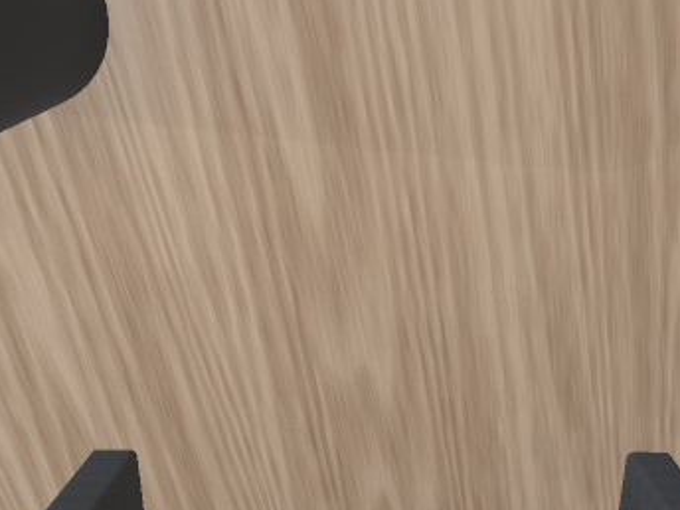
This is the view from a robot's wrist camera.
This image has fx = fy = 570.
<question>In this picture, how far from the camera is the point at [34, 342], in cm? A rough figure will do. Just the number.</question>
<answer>24</answer>
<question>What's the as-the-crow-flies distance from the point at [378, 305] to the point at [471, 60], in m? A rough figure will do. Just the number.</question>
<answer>0.10</answer>
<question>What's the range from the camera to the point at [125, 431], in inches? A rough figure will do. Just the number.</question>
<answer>10</answer>
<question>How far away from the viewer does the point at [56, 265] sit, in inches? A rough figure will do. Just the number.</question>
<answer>9</answer>
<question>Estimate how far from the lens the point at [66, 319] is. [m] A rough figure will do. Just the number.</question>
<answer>0.24</answer>
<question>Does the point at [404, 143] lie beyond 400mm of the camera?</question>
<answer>nope</answer>
